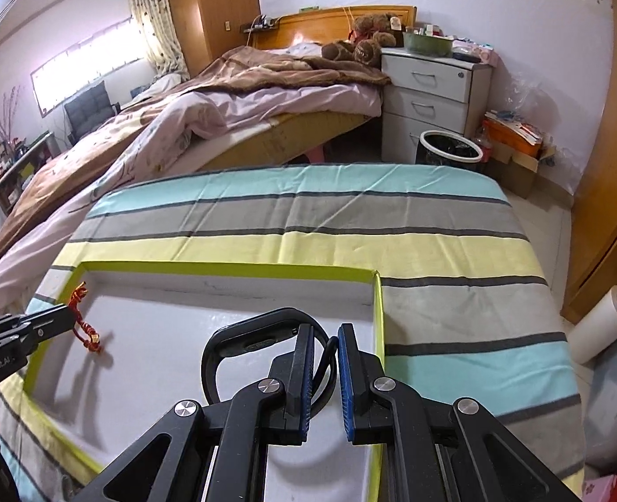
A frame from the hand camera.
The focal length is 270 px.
Tell me how far into the scene the spot at (195, 277) sits, measured from the camera.
a. 9.2 cm
b. 18.3 cm
Answer:
b
What's the distance to the spot at (212, 383) from the camera position?
a. 18.5 cm
b. 50.3 cm
c. 30.5 cm
d. 11.3 cm
Answer:
d
does the spot at (414, 297) sit closer to the lens than the black wristband at (246, 334) does
a. Yes
b. No
Answer:
b
Depth of the spot at (342, 286) from the viewer?
a. 5.6 cm
b. 27.4 cm
c. 9.5 cm
d. 16.1 cm
Answer:
d
Depth reading at the spot at (214, 171)?
a. 18.4 cm
b. 10.5 cm
c. 32.4 cm
d. 6.0 cm
Answer:
c
How far is the spot at (214, 171) from the black wristband at (246, 334)?
a. 26.2 cm
b. 60.7 cm
c. 39.9 cm
Answer:
a
i need the depth for the spot at (128, 429)
a. 2.7 cm
b. 12.2 cm
c. 1.3 cm
d. 5.7 cm
Answer:
b
